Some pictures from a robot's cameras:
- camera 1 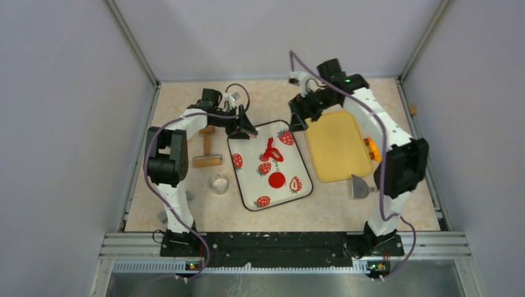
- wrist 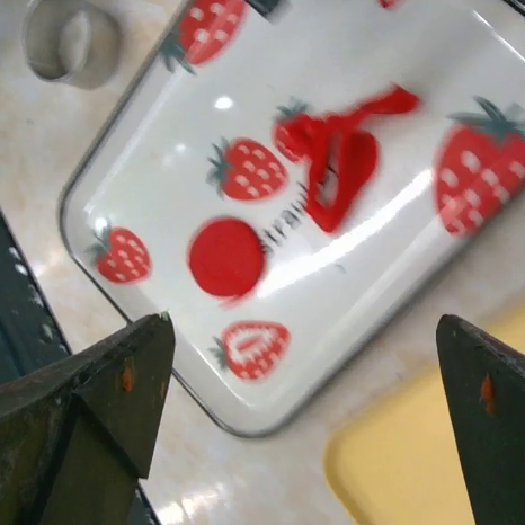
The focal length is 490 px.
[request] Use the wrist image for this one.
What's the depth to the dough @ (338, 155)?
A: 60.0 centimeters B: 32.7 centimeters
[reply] B
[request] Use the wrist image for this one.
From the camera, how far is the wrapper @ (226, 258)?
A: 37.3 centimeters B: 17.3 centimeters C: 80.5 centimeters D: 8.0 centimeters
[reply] A
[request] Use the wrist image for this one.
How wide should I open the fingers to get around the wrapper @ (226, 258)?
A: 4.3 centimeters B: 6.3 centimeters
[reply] B
